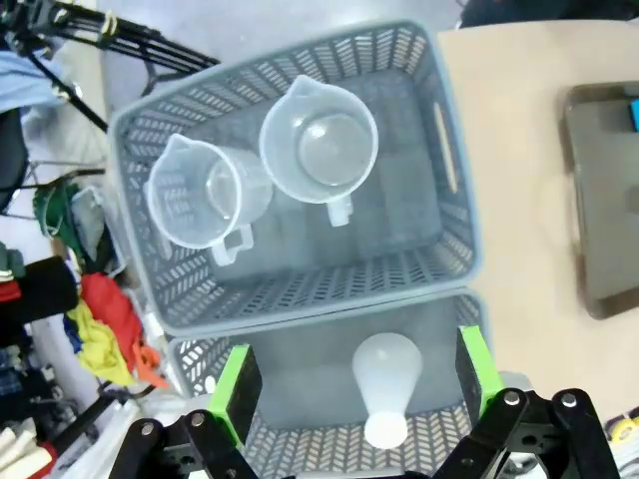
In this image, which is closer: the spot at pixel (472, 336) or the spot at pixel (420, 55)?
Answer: spot at pixel (472, 336)
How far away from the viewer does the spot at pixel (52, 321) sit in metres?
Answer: 1.67
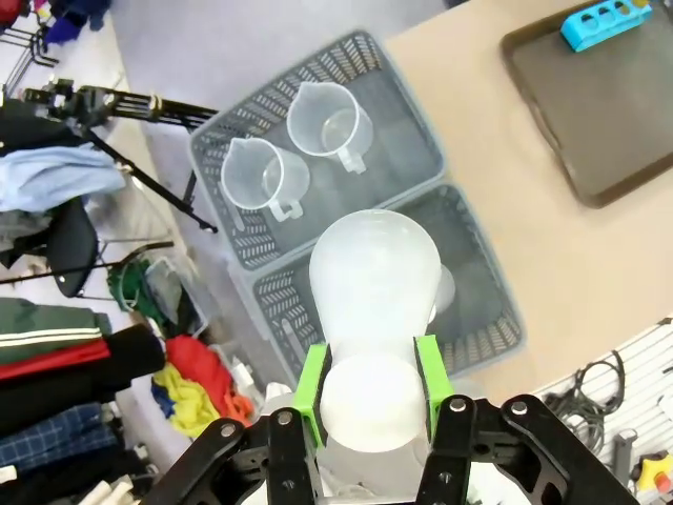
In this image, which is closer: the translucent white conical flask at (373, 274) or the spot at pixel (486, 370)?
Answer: translucent white conical flask at (373, 274)
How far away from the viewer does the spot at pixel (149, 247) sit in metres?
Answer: 1.70
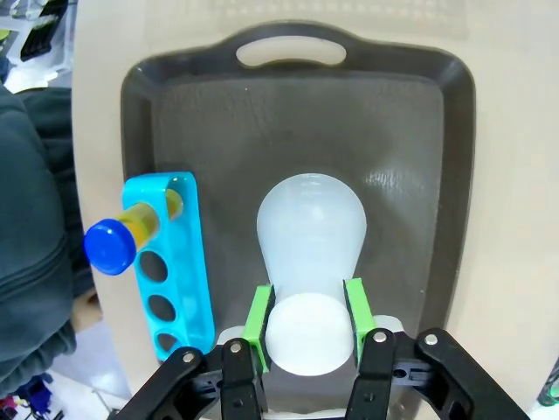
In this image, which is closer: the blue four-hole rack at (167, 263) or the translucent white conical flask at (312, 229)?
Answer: translucent white conical flask
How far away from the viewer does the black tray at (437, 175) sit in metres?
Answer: 0.24
